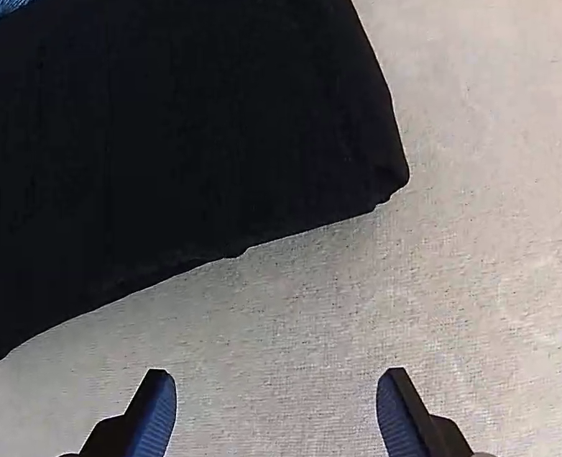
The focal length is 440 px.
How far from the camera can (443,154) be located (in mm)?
163

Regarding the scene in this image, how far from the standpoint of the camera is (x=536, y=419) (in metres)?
0.136

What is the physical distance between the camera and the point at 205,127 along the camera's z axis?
0.138m

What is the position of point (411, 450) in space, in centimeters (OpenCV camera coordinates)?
(2.8, 4.6, 8.3)

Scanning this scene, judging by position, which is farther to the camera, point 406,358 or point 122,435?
point 406,358

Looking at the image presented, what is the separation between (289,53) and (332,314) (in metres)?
0.097

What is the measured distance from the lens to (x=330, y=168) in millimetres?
127

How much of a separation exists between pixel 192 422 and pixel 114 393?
0.159ft

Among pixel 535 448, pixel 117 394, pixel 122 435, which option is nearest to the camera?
pixel 122 435

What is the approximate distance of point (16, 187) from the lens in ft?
0.536

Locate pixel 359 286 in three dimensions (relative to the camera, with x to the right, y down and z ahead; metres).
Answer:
(0.030, 0.022, 0.167)

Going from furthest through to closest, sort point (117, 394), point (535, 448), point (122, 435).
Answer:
point (117, 394), point (535, 448), point (122, 435)

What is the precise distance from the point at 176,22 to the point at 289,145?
0.221 ft

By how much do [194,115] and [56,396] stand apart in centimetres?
18.7

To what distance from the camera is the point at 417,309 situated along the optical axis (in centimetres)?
15.8

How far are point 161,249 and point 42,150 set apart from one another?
7.4 cm

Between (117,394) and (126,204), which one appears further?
(117,394)

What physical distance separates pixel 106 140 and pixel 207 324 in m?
0.088

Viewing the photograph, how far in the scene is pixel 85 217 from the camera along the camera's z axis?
0.495 feet

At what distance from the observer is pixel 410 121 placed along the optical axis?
170mm

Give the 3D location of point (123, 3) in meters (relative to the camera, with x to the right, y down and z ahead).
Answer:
(-0.063, -0.093, 0.158)

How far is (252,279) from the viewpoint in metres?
0.183
